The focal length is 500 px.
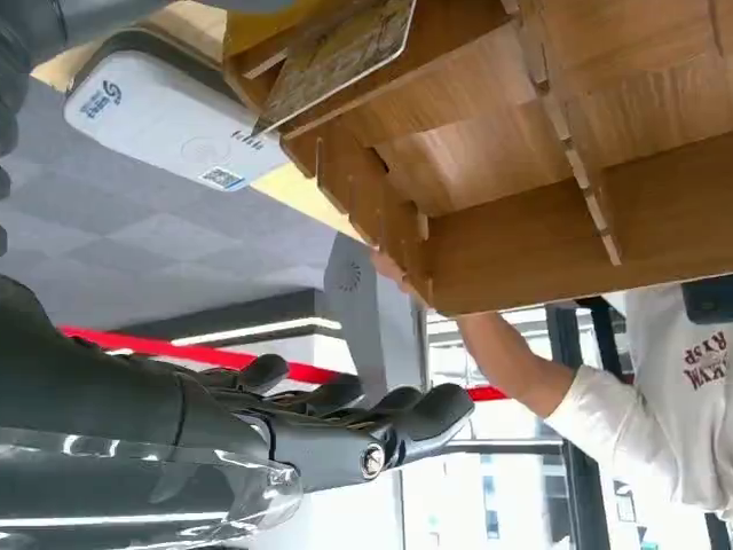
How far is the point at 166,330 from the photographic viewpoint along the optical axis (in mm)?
4380

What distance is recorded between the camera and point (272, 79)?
18.9 centimetres

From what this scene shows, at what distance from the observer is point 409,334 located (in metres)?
1.602

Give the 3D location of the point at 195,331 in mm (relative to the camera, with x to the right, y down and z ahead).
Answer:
(-1484, 491, 4210)

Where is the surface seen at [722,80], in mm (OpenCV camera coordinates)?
(137, -75, 197)

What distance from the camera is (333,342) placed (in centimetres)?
384.5

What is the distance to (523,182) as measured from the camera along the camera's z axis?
26.1cm

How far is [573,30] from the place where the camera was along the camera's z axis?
0.588ft

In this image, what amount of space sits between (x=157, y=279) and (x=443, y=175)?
3.354 meters

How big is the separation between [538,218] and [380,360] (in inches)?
46.72

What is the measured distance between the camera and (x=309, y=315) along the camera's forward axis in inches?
146.39

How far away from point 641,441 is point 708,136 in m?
0.692

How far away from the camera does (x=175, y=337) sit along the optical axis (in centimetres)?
430.3

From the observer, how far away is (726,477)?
728mm

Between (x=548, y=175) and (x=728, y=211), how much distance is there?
77 millimetres

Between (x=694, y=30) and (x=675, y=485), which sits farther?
(x=675, y=485)

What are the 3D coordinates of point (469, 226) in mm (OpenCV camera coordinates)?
(57, -27, 281)

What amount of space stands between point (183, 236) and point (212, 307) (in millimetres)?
1675

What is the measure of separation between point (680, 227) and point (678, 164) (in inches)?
1.15

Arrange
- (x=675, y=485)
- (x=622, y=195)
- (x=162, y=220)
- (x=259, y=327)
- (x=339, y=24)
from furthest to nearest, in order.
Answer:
(x=259, y=327) → (x=162, y=220) → (x=675, y=485) → (x=622, y=195) → (x=339, y=24)

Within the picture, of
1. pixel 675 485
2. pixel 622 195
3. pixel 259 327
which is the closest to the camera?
pixel 622 195

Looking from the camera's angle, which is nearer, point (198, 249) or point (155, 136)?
point (155, 136)
